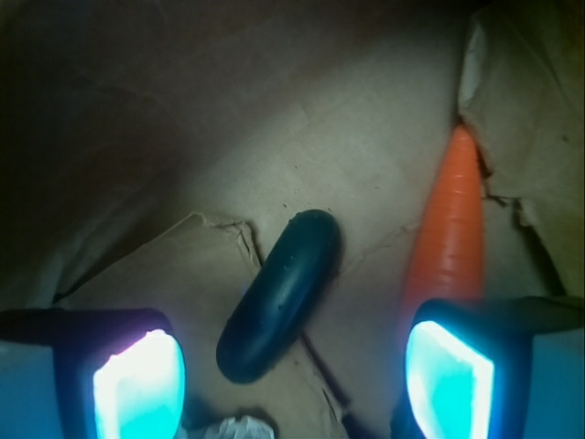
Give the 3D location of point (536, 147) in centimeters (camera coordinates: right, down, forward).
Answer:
(10.6, -3.1, 11.5)

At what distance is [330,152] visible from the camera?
12.9 centimetres

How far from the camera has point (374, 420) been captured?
0.12 m

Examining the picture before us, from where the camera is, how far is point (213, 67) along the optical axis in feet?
0.34

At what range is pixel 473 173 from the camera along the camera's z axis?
0.11 metres

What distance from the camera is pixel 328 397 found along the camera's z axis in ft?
0.40

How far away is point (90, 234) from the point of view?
0.12 m

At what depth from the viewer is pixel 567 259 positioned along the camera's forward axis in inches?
4.38

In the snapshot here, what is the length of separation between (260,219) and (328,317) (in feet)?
0.17

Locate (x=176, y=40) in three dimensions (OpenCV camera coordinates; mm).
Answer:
(-31, -56, 89)

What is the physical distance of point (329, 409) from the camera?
4.82 inches

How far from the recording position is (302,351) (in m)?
0.12

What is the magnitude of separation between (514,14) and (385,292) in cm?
12.6

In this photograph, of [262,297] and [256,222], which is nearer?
[262,297]

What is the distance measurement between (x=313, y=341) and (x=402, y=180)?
78 millimetres

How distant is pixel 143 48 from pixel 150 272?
0.09m

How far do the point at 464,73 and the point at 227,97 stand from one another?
0.285 feet

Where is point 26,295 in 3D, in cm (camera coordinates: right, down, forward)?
(-9.9, 2.8, 11.1)

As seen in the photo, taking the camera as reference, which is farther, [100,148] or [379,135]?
[379,135]

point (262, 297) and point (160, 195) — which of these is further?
point (160, 195)

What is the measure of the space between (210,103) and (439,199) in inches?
3.73
